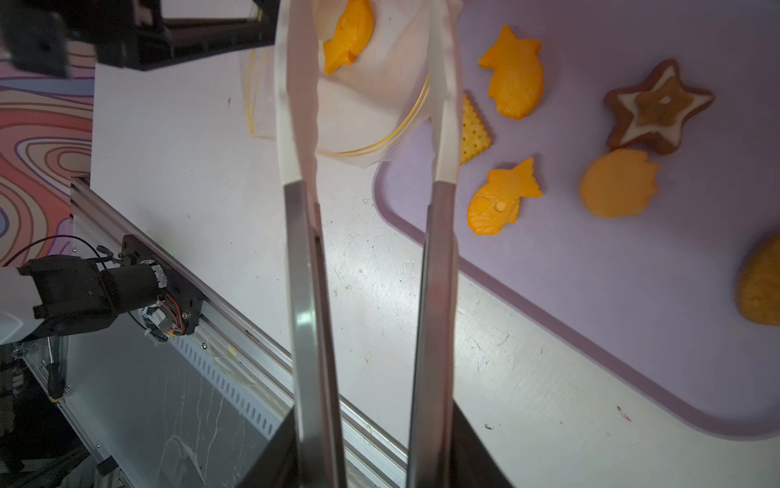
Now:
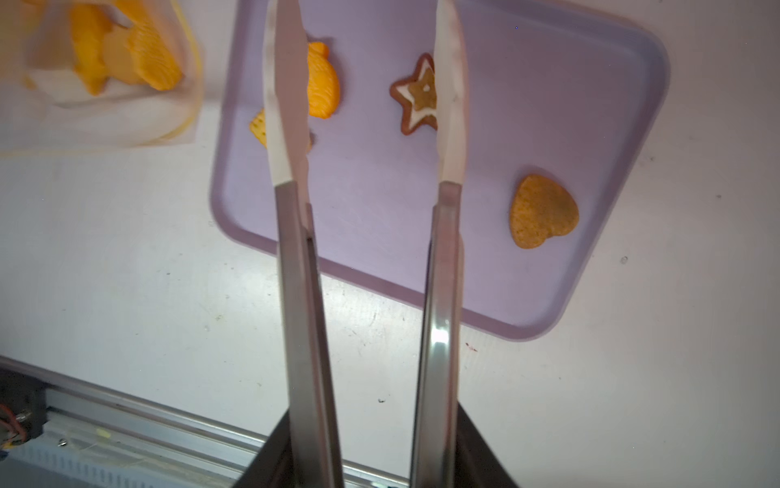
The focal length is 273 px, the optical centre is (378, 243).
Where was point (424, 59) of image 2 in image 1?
[668, 65]
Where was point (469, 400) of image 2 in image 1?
[601, 473]
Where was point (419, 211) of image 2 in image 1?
[600, 240]
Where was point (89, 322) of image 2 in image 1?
[244, 258]
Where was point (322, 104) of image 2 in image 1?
[520, 104]
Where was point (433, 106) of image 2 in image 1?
[665, 123]
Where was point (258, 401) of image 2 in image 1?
[362, 375]
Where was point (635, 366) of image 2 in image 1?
out of view
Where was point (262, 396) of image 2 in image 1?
[366, 372]
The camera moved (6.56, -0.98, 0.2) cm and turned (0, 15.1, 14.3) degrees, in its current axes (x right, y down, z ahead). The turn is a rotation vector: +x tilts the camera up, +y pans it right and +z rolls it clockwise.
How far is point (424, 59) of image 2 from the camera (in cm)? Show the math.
Same point in image 1: (668, 65)
Lens distortion: small, but non-square pixels can throw off triangulation
Depth by eye ≈ 20.6 cm
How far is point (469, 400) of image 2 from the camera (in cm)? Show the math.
Same point in image 1: (601, 473)
Lens distortion: small, but non-square pixels can throw off triangulation
Depth by eye ≈ 26.2 cm
